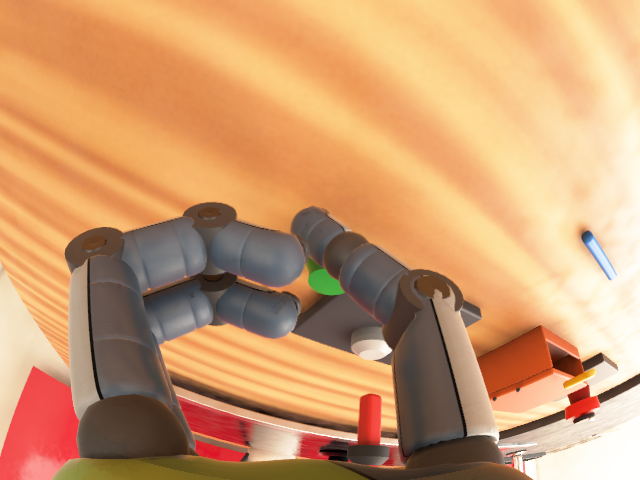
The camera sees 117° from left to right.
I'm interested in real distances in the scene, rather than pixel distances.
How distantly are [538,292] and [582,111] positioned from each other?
0.441ft

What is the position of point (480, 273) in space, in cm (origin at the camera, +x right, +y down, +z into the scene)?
(9.8, 2.1, 17.3)

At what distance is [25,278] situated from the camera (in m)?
0.271

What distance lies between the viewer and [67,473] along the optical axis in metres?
0.023

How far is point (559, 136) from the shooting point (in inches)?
4.14

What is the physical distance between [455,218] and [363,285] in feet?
0.263

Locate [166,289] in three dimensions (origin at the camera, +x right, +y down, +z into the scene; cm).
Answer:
(-4.8, 1.5, 8.8)

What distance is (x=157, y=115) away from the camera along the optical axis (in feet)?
0.396

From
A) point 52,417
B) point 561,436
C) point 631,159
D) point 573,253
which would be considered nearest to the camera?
point 631,159

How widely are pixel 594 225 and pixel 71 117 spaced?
30.1cm

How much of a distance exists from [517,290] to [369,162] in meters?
0.142

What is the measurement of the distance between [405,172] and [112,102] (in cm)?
14.1

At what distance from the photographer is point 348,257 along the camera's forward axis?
9.9cm

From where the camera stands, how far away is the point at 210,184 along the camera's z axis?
14.7cm

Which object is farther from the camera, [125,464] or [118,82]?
[118,82]

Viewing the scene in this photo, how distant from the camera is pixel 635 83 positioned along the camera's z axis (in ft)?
0.247

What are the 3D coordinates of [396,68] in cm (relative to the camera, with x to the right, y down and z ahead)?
(2.8, -6.2, 10.0)

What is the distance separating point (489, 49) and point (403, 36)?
0.033m

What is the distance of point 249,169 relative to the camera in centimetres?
13.9

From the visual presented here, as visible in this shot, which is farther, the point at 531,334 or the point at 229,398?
the point at 229,398

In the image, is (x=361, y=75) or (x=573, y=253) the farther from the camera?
(x=573, y=253)

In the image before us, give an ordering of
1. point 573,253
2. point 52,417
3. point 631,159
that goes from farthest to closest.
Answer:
1. point 52,417
2. point 573,253
3. point 631,159

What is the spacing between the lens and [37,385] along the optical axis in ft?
2.972
